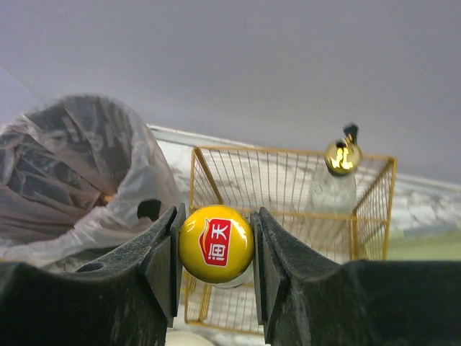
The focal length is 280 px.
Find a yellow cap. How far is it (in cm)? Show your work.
Position in the image: (217, 239)
Edge pixels: (216, 205), (216, 283)
Apparent span = 283 − 205 = 78 px
Actual span ≈ 3.2 cm
Distance from the camera = focal length × actual span / apparent span = 280 × 3.2 / 78 = 11.5 cm
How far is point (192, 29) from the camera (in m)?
0.40
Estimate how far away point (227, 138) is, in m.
0.66
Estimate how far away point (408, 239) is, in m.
0.51
